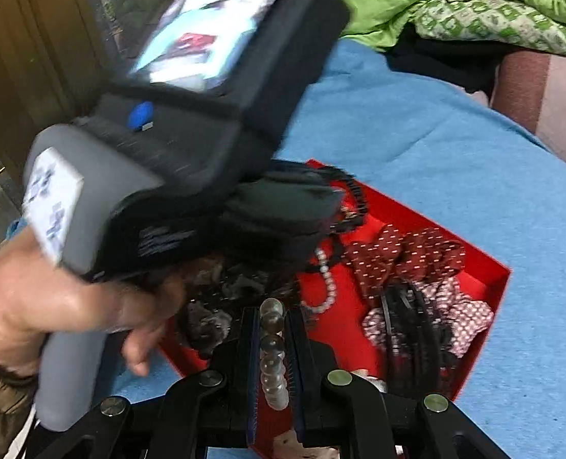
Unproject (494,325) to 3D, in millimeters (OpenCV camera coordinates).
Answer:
(183, 81, 217)

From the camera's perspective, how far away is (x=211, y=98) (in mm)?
73

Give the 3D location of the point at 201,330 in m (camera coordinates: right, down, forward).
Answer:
(-0.054, 0.066, 0.195)

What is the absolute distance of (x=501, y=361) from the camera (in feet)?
0.636

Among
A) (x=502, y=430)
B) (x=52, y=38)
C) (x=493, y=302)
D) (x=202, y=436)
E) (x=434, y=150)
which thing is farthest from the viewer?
(x=52, y=38)

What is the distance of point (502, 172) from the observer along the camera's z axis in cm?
34.5

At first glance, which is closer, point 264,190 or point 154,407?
point 154,407

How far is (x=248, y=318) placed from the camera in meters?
0.110

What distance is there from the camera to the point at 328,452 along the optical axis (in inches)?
5.71

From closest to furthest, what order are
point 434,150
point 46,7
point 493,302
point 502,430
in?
1. point 502,430
2. point 493,302
3. point 434,150
4. point 46,7

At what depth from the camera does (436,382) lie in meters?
0.154

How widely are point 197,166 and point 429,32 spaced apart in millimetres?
639

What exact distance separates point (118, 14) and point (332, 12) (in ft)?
2.997

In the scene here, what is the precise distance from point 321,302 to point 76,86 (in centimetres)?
86.4

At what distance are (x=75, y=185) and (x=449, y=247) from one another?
23.6cm

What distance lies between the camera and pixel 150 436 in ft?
0.196

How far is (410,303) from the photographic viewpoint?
191 mm

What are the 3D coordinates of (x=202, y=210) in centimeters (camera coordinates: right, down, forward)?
(-1.9, -0.5, 7.3)

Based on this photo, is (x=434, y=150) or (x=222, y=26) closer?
(x=222, y=26)

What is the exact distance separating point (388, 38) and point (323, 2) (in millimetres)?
623

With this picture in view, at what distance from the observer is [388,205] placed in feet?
0.927

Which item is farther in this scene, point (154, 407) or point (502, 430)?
point (502, 430)

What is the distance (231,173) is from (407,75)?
0.581m
